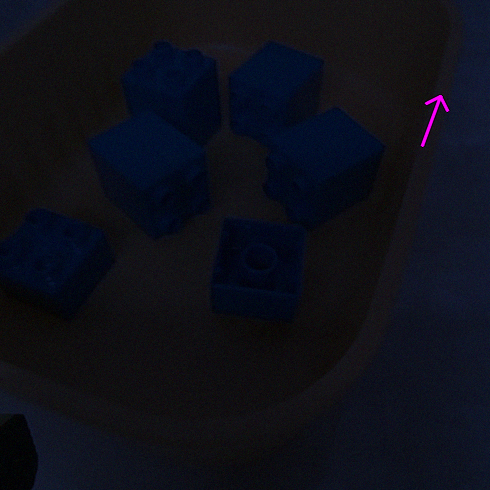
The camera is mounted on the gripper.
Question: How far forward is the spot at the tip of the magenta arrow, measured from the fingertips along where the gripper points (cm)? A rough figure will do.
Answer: 13 centimeters in the pointing direction.

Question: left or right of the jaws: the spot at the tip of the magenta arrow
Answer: Right for the spot at the tip of the magenta arrow.

